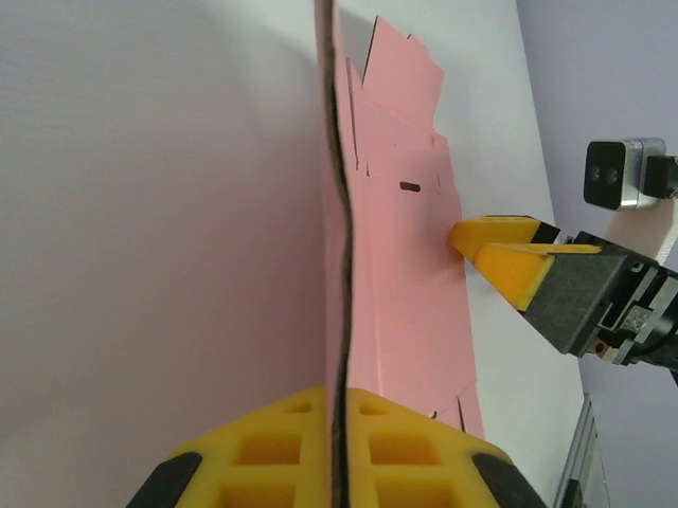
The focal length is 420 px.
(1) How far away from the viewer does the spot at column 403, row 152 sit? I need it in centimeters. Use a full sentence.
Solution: Relative to the camera, the spot at column 403, row 152 sits at a depth of 27.4 cm.
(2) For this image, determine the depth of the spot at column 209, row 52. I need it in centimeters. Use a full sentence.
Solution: From the lens, the spot at column 209, row 52 is about 17.2 cm away.
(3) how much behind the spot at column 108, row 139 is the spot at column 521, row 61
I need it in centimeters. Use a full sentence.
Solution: Taking the spot at column 108, row 139 as the reference, the spot at column 521, row 61 is farther away by 51.8 cm.
